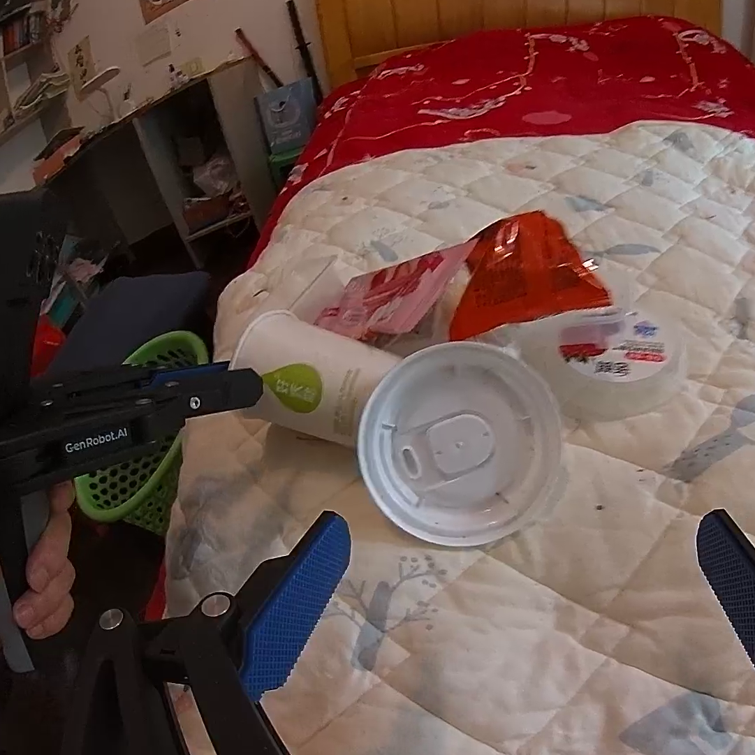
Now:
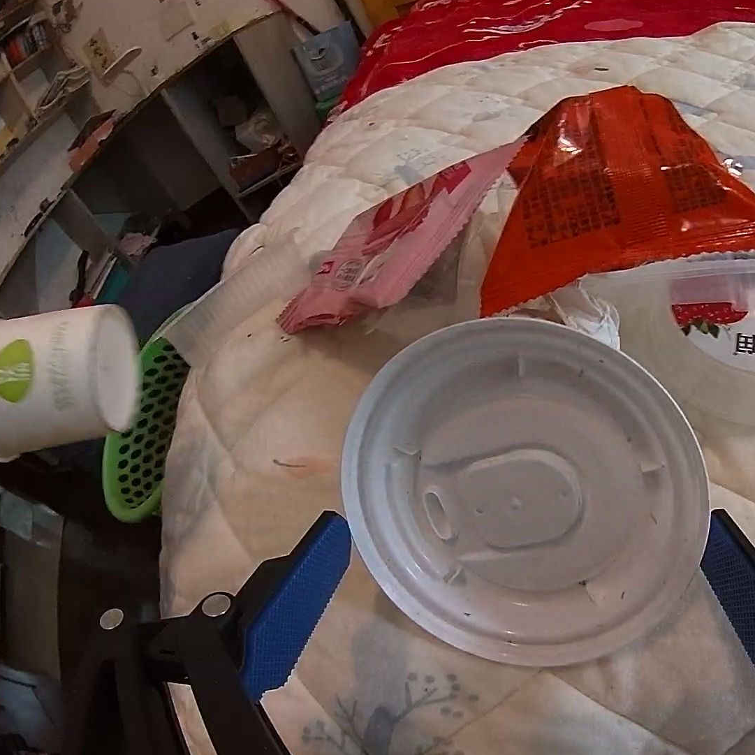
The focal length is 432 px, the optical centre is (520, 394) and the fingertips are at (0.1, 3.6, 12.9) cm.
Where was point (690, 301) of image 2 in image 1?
[571, 343]
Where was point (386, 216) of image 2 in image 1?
[381, 281]
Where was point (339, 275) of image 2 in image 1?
[345, 317]
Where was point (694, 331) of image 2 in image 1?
[573, 360]
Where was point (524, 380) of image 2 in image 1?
[458, 376]
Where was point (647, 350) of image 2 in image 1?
[542, 367]
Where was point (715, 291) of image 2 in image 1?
[587, 336]
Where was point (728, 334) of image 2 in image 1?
[593, 362]
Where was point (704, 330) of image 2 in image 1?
[579, 360]
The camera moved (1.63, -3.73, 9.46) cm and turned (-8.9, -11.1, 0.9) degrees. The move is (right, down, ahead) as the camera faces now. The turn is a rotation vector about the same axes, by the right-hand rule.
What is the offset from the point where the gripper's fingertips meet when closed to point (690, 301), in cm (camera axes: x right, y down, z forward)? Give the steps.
In image 1: (571, 343)
Lens distortion: too large to triangulate
Depth by eye ≈ 15.3 cm
Right of the camera ≈ 6.5 cm
Down from the camera ≈ -3.6 cm
From the fingertips = (right, down, depth) - fingertips = (6.5, -3.6, 15.3) - (0.1, 3.6, 12.9) = (6.4, -7.2, 2.4) cm
Between the fingers? no
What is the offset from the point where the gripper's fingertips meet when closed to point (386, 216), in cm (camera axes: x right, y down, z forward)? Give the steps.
In image 1: (381, 281)
Lens distortion: large, but it has little effect on this depth
Without the rotation = (381, 281) rotated by (8.9, 11.1, -0.9) degrees = (462, 214)
Shift in x = 462 - 386 = 76 px
Pixels from centre = 462 - 520 = -58 px
Depth = (focal length · move right - pixels from centre · move ahead) / shift = (432 · 1.63 - (-58) · 9.46) / 76 = (704.16 - (-548.68)) / 76 = 1252.84 / 76 = 16.5 cm
Right of the camera ≈ -5.6 cm
Down from the camera ≈ -7.5 cm
From the fingertips = (right, down, depth) - fingertips = (-5.6, -7.5, 16.5) - (0.1, 3.6, 12.9) = (-5.7, -11.1, 3.6) cm
Between the fingers? no
